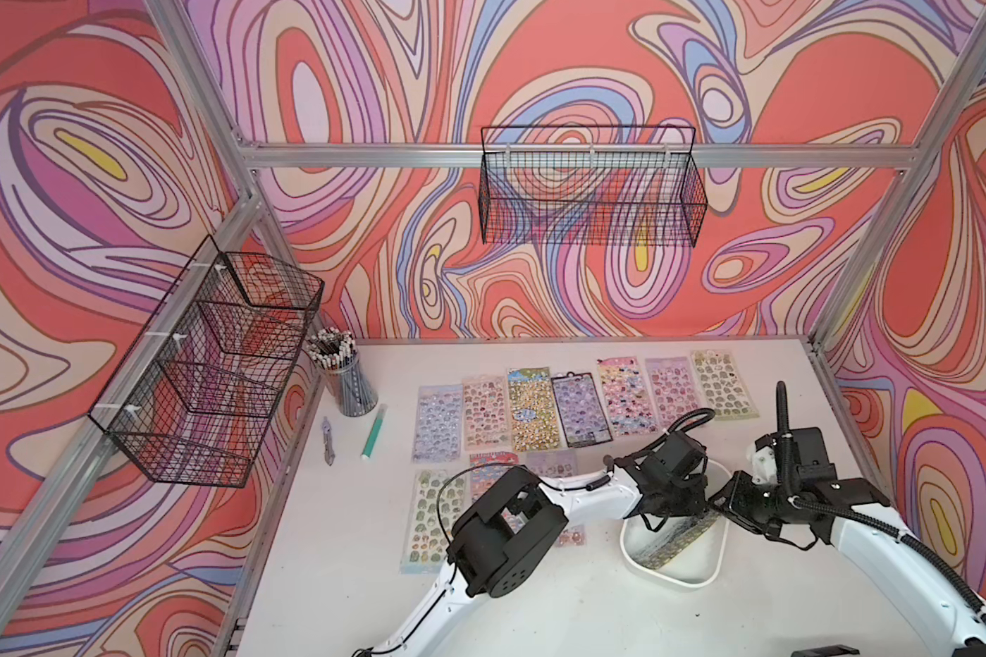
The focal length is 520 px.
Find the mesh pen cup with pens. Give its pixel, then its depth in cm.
(335, 354), 95.6 cm
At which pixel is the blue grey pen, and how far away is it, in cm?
(326, 428), 105.4 cm
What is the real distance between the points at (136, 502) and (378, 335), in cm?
63.6
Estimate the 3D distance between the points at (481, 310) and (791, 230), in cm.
68.1
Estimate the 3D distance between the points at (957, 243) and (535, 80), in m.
0.740
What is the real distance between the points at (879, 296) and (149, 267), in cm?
127.2
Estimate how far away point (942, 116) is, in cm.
85.0
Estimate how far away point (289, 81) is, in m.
0.834
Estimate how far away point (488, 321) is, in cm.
122.0
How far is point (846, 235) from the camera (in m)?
1.064
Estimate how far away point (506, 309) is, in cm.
120.2
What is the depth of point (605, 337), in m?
1.268
